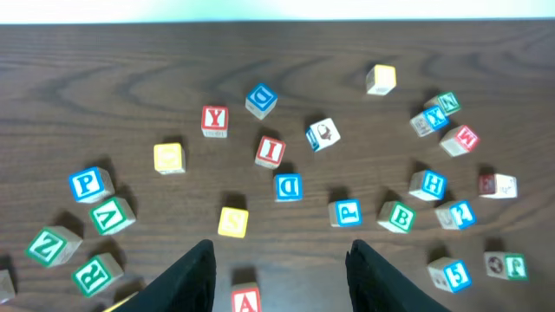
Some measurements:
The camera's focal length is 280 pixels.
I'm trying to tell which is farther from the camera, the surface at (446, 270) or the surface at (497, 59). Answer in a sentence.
The surface at (497, 59) is deeper.
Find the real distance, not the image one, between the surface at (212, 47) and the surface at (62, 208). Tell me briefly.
Best guess: 27 cm.
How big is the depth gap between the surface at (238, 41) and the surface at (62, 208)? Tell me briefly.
Roughly 8 cm.
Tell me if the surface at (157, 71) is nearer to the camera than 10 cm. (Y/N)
N.
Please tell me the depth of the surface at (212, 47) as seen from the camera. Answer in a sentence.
I'd say 40 cm.
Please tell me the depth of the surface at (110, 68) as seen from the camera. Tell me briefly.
37 cm, roughly.
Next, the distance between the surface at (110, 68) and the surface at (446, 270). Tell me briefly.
approx 50 cm
